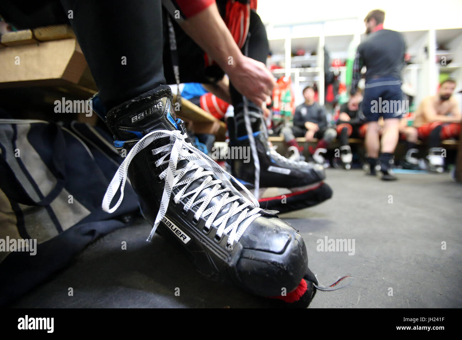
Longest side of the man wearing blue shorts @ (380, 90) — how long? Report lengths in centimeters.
About 180.0 cm.

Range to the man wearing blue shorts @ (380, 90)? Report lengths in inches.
I'd say 110.8 in.

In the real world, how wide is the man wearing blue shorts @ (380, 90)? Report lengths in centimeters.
51.6 cm wide.

